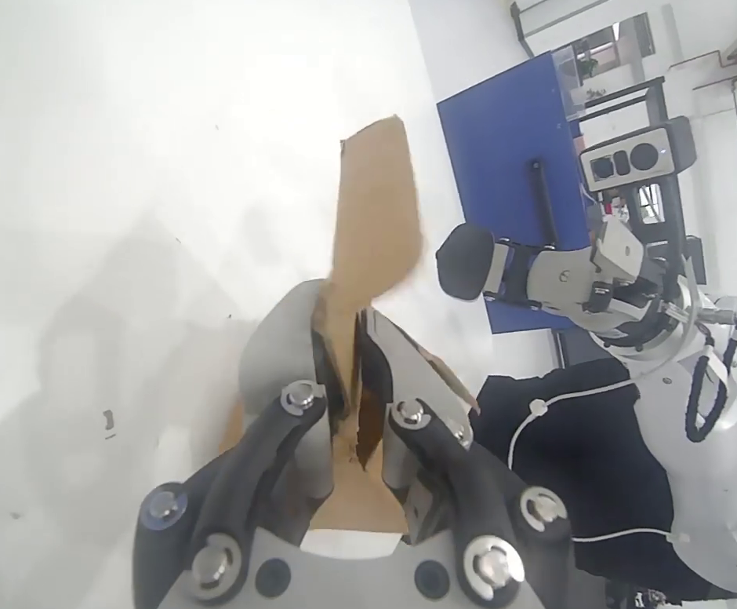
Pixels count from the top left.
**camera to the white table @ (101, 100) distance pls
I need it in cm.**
Somewhere near 16.5 cm.

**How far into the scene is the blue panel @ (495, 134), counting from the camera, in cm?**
Approximately 56.8 cm.

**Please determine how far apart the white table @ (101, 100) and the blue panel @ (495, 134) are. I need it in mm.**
Roughly 534 mm in a straight line.

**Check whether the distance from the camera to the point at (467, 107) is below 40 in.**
yep

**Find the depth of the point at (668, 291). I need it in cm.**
Approximately 27.6 cm.

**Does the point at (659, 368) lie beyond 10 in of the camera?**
yep

